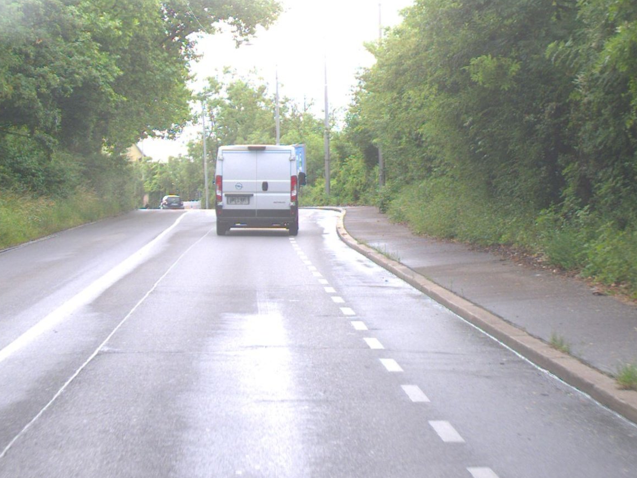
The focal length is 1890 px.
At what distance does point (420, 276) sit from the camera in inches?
1071

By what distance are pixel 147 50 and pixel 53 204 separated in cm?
2500

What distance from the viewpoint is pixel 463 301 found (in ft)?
70.9

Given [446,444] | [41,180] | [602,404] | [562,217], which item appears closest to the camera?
[446,444]

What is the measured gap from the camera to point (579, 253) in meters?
25.0

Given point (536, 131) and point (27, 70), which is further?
point (27, 70)

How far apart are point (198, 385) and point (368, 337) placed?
14.8ft

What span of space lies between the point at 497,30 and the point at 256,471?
19.2 m

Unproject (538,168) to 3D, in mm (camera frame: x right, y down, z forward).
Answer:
(3748, -1191, 32394)

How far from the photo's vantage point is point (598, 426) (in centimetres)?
1148

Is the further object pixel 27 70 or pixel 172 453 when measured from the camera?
pixel 27 70

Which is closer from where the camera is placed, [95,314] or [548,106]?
[95,314]

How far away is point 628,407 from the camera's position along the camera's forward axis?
12158 mm

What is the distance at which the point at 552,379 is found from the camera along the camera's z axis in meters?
14.3

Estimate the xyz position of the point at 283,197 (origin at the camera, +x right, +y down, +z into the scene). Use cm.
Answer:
(-85, -101, 4566)

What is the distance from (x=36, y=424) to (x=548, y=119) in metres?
18.8

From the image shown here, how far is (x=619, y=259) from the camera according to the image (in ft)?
75.8

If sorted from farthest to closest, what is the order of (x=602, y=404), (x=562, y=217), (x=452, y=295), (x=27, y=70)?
(x=27, y=70), (x=562, y=217), (x=452, y=295), (x=602, y=404)

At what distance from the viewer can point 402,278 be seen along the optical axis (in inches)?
1068

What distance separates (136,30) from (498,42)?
132ft

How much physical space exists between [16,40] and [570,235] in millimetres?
29134

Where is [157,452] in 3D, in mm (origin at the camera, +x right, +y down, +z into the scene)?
(-860, 1137, 10125)

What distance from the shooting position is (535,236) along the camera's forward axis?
2983 cm
